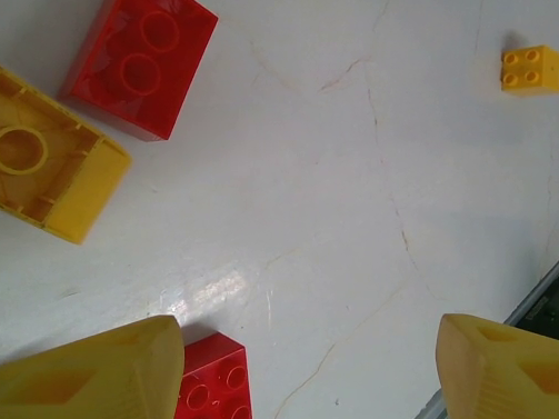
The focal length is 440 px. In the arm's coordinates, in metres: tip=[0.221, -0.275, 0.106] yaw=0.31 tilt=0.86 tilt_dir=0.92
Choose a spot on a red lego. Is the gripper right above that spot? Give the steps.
Red lego: at (213, 409)
Going straight down, the gripper lands at: (139, 273)
Offset right in the image ≈ 0.019 m
Offset up in the image ≈ -0.051 m
Image right, in the arm's axes = (cos(yaw), sin(yaw)) = (cos(0.31), sin(0.31)) = (0.952, 0.305)
Image up, in the arm's axes = (-sin(yaw), cos(yaw)) = (-0.305, 0.952)
Move = offset right · image right + offset up · image up = 0.019 · (0.952, 0.305) + (-0.051) · (-0.305, 0.952) = (0.034, -0.043) m
New position = tip + move = (0.221, -0.275) + (0.034, -0.043) = (0.255, -0.318) m
Distance to move = √(0.034² + (-0.043)²) = 0.055 m
Lined up (within 0.02 m)? 0.055 ≥ 0.02, so no
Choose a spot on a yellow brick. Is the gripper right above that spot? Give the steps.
Yellow brick: at (531, 70)
Going straight down, the gripper lands at: (139, 273)
Offset right in the image ≈ 0.293 m
Offset up in the image ≈ 0.113 m
Image right, in the arm's axes = (cos(yaw), sin(yaw)) = (cos(0.31), sin(0.31)) = (0.952, 0.305)
Image up, in the arm's axes = (-sin(yaw), cos(yaw)) = (-0.305, 0.952)
Move = offset right · image right + offset up · image up = 0.293 · (0.952, 0.305) + 0.113 · (-0.305, 0.952) = (0.244, 0.197) m
New position = tip + move = (0.221, -0.275) + (0.244, 0.197) = (0.465, -0.078) m
Distance to move = √(0.244² + 0.197²) = 0.314 m
Lined up (within 0.02 m)? 0.314 ≥ 0.02, so no
